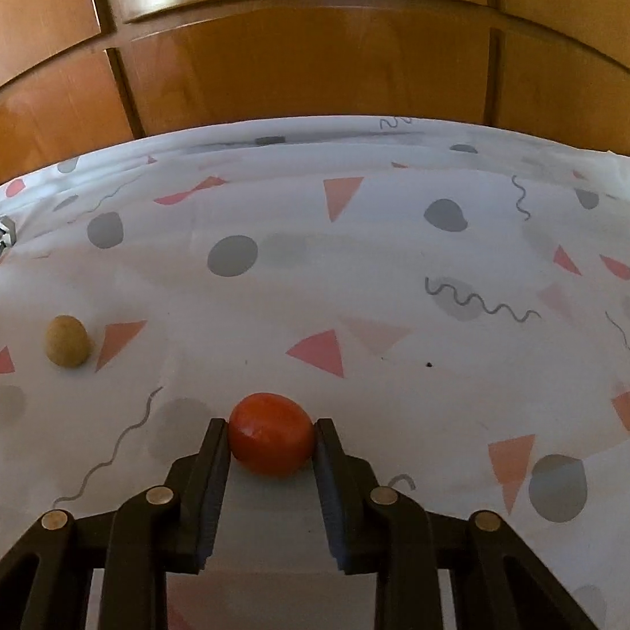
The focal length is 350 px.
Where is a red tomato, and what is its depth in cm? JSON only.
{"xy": [270, 432], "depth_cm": 10.6}
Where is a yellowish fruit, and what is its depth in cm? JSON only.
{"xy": [69, 346], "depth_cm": 15.3}
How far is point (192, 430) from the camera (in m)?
0.135
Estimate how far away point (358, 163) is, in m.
0.257
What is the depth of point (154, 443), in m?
0.132
